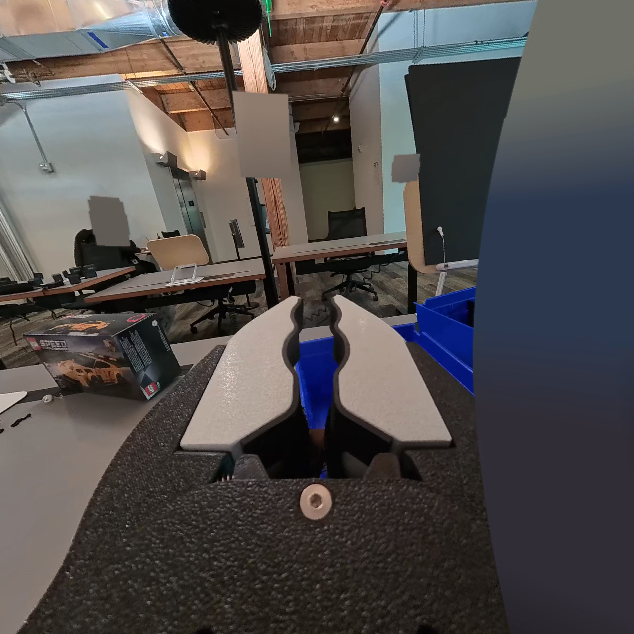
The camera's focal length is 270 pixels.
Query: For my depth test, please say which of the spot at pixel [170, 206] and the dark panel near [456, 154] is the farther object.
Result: spot at pixel [170, 206]
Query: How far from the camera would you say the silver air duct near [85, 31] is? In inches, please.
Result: 88.8
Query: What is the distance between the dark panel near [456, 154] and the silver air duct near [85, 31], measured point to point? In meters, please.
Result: 3.481
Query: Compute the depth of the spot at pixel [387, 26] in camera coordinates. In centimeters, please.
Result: 374.4
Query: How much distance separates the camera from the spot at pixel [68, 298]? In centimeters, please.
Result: 179.3
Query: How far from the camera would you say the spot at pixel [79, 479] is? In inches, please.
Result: 14.1
